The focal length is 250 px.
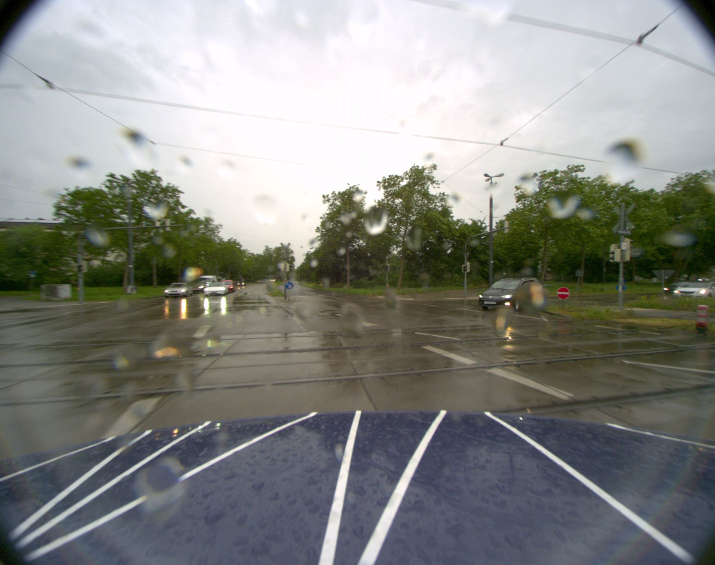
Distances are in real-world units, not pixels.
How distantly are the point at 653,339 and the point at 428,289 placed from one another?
2263cm

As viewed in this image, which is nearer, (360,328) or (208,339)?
(208,339)

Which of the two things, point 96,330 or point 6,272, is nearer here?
point 96,330

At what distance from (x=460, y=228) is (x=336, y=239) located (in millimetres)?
17126

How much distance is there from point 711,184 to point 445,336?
52.6 meters

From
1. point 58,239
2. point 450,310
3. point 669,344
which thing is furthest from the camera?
point 58,239

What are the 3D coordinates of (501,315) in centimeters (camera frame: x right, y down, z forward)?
(721, 151, 1268)

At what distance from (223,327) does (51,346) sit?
12.9ft

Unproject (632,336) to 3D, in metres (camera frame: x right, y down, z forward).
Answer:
(8.33, 1.55, 7.64)

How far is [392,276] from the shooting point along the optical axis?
130 ft

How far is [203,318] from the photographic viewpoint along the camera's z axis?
10.7m

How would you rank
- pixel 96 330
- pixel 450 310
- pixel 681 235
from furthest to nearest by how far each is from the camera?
pixel 681 235 → pixel 450 310 → pixel 96 330

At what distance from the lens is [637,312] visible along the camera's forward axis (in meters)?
12.8

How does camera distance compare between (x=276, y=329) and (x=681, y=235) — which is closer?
(x=276, y=329)

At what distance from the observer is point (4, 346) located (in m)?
6.42

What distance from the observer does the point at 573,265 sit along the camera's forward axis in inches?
1700

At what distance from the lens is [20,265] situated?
3236 cm

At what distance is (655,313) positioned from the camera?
12.6 metres

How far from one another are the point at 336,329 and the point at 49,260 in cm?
5153

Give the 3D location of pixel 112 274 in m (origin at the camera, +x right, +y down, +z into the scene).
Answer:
(-45.91, -1.91, 46.69)

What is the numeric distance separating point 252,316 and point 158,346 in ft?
16.2

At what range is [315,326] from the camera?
29.1ft

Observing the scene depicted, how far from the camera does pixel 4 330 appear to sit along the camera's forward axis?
8460mm
